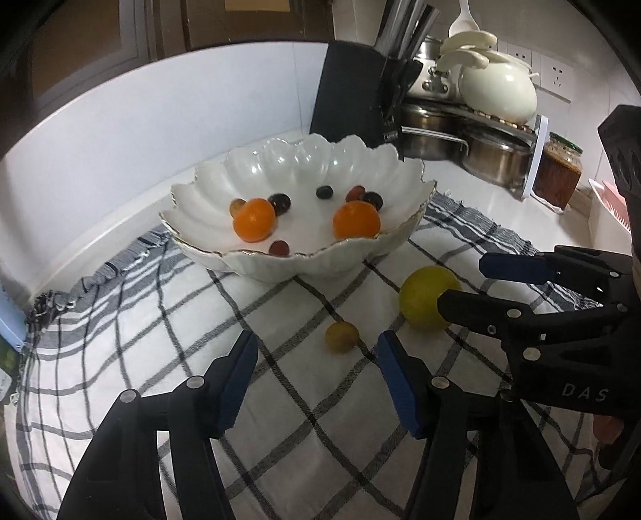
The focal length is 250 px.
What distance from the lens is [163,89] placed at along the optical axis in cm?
21.8

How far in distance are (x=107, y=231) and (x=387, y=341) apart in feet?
1.231

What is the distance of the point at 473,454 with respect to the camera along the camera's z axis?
0.332ft

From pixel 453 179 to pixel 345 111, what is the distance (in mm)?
223

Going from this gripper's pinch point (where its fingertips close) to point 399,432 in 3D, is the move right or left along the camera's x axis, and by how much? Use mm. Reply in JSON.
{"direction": "right", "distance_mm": 51}

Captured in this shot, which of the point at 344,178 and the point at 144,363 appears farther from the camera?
the point at 344,178

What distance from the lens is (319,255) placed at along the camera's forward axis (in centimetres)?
14.8

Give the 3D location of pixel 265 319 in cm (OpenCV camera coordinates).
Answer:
(-4.2, 3.8, 19.4)

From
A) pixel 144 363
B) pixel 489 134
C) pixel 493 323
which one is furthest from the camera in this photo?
pixel 489 134

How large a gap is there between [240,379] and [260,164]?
318 millimetres

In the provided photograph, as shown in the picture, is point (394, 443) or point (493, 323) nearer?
point (493, 323)

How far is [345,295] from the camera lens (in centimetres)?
20.6

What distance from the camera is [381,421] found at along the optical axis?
130 mm

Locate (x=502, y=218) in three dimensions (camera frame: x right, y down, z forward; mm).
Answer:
(273, -80, 283)

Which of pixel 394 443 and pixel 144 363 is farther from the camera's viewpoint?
pixel 144 363

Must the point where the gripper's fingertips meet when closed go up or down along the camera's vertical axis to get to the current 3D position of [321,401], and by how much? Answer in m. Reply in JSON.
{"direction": "down", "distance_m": 0.049}

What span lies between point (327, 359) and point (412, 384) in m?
0.097

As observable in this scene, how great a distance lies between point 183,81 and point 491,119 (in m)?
0.487

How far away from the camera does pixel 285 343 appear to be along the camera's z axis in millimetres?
177

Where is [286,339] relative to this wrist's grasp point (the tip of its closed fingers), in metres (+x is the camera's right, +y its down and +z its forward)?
(-0.023, 0.016, 0.049)

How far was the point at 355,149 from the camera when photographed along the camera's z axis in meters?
0.318

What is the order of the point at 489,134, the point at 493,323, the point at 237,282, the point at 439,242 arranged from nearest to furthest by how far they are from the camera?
1. the point at 493,323
2. the point at 237,282
3. the point at 439,242
4. the point at 489,134

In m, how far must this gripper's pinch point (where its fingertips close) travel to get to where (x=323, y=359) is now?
0.044

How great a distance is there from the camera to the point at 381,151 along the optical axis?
29.4 centimetres

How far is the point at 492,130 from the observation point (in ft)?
0.982

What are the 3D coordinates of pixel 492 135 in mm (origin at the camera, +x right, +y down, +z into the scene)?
(309, -243, 303)

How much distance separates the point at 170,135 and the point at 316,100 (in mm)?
237
